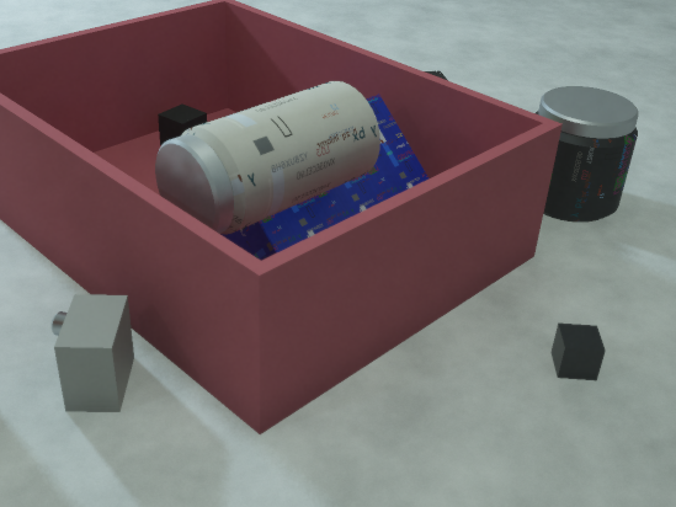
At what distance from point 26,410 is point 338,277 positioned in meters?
0.214

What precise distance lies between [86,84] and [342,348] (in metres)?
0.396

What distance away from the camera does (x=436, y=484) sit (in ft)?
1.611

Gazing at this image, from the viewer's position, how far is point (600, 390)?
1.855ft

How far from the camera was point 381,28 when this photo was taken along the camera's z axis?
3.822 feet

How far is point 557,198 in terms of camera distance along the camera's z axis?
0.736 metres

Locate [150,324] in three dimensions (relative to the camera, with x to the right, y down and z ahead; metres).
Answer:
(-0.128, 0.048, 0.570)

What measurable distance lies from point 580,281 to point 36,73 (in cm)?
49.7

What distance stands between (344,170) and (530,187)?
0.154m

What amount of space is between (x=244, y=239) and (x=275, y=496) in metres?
0.206

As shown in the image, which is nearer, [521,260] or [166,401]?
[166,401]

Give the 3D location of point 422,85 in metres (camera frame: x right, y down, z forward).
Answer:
(0.071, -0.141, 0.703)

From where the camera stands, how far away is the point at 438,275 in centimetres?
59.4

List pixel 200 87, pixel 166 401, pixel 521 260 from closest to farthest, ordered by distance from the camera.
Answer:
pixel 166 401
pixel 521 260
pixel 200 87

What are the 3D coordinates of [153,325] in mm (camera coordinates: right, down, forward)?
(-126, 49, 568)

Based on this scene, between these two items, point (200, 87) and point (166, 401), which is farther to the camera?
point (200, 87)

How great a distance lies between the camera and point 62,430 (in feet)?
1.677

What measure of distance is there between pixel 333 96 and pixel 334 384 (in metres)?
0.196

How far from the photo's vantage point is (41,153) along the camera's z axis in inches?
23.45

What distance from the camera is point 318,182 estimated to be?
1.851ft

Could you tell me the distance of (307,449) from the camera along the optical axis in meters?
0.508

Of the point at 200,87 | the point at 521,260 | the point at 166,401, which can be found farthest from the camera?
the point at 200,87
